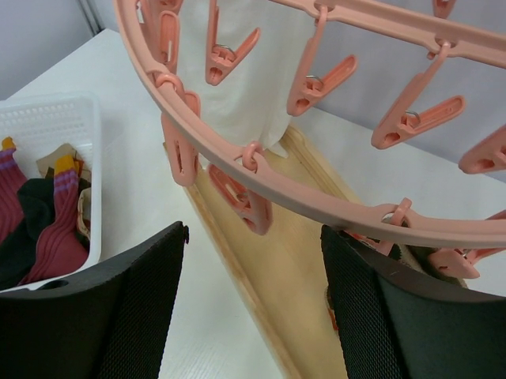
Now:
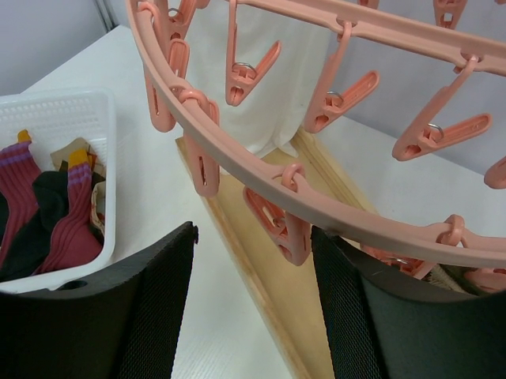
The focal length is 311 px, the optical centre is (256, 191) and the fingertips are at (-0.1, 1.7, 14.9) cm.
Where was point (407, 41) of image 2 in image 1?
[383, 26]
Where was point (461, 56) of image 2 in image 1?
[434, 41]
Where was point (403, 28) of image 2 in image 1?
[379, 12]
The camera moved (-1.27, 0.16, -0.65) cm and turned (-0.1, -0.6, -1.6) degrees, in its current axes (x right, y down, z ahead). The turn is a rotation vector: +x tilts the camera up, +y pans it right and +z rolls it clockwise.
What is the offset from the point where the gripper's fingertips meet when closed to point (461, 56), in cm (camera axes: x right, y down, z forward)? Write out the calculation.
Same point in image 1: (434, 41)
Lens distortion: small
Without the rotation = (434, 41) rotated by (0.1, 0.6, 1.6) degrees = (443, 45)
Parallax in x = 443 − 461 = -18 px
Pixels from centre = 443 − 256 = 187 px
Depth = (focal length × move right − pixels from centre × move ahead) ÷ parallax = (311 × (-1.27) − 187 × (-0.65)) ÷ (-18) = (-394.97 − (-121.55)) ÷ (-18) = -273.42 ÷ (-18) = 15.2 cm
Right of the camera ≈ 10.2 cm
Down from the camera ≈ -6.7 cm
Offset = (right, down, depth) − fingertips = (10.2, -6.7, 15.2) − (-0.1, 1.7, 14.9) = (10.3, -8.4, 0.3) cm
Would closing now pinch that exact spot? no
